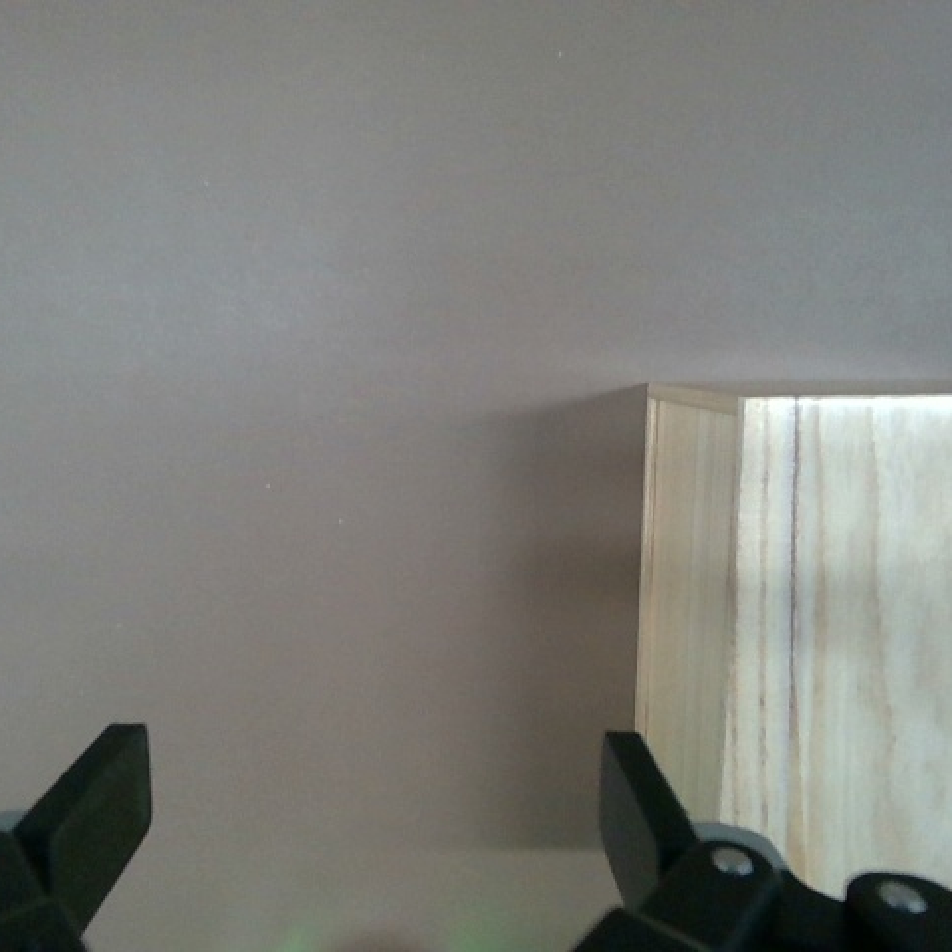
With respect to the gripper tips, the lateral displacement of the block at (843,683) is 24.4 centimeters to the right.
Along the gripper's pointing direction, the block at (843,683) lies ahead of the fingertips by 25.7 centimeters.
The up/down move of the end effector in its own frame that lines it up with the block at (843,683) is 7.1 centimeters down.
